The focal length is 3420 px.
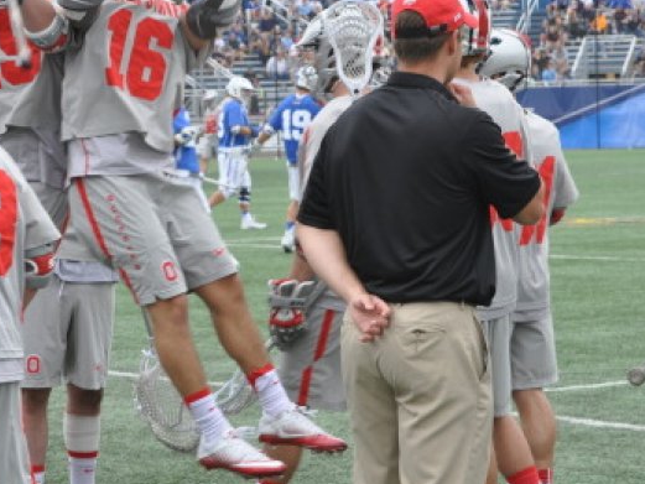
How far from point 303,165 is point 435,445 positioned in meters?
3.40

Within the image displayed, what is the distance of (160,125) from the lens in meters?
13.6

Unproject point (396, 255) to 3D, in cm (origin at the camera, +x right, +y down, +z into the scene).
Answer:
(21, 4, 952)

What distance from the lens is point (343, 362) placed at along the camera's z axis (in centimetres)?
995

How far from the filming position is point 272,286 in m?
13.3

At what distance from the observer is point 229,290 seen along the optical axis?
13.8m

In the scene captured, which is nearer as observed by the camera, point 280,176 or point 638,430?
point 638,430

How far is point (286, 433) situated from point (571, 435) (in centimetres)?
490

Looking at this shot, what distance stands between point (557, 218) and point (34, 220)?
3.68m

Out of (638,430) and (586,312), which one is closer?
(638,430)

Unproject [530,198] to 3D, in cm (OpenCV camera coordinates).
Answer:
(58, -12, 958)

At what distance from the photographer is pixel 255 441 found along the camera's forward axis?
17.4 m

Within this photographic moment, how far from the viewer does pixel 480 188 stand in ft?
31.2

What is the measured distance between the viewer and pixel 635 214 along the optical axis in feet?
150

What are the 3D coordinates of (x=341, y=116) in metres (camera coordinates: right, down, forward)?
(0.05, -0.36, 9.88)

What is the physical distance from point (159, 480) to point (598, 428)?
299 cm

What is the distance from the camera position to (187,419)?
14844 mm

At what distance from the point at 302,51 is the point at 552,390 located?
649 cm

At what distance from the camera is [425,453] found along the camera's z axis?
31.1 feet

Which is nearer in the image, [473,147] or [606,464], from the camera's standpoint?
[473,147]

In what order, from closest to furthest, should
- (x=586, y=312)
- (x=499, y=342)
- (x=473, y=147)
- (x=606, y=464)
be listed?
(x=473, y=147) < (x=499, y=342) < (x=606, y=464) < (x=586, y=312)

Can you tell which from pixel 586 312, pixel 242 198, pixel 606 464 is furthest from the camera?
pixel 242 198

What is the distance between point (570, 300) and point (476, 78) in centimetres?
1633
